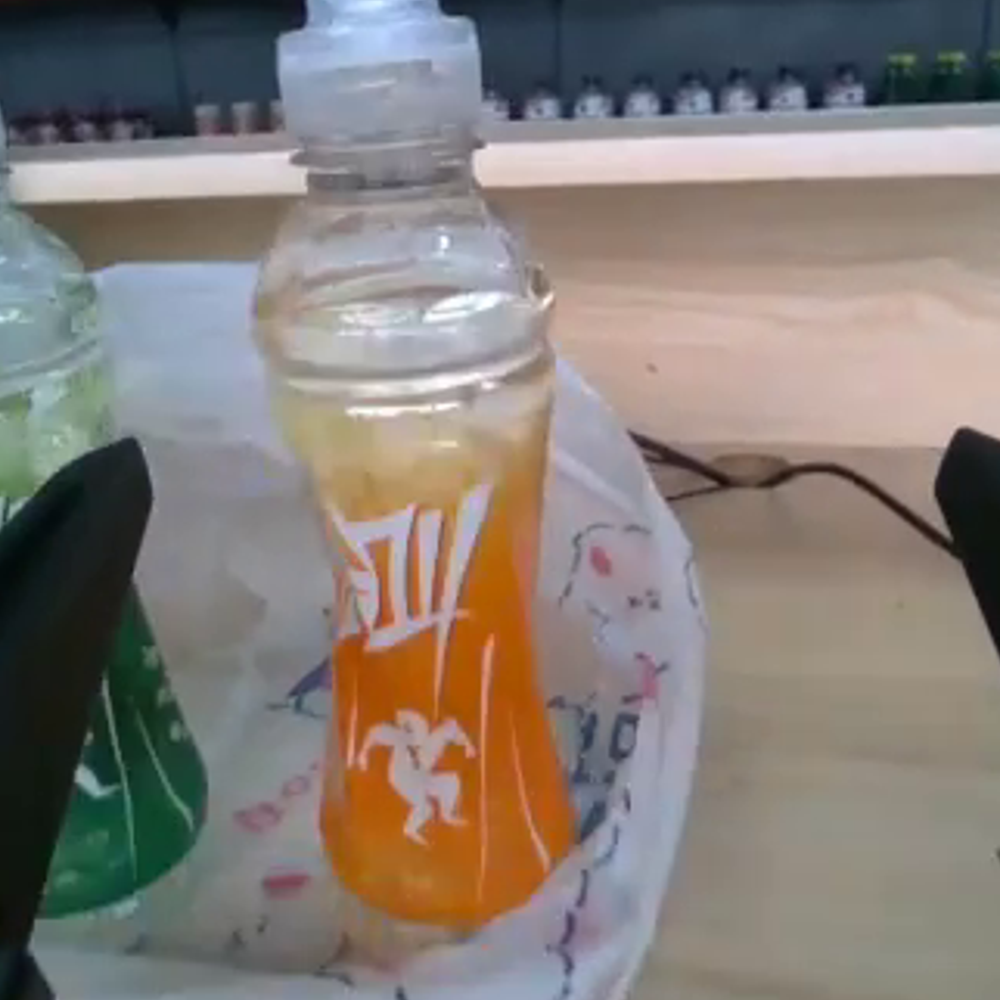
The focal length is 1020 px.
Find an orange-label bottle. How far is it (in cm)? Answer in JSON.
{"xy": [442, 784], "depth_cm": 23.7}
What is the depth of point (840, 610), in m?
0.421
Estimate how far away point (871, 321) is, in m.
0.538
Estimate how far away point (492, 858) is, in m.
0.244
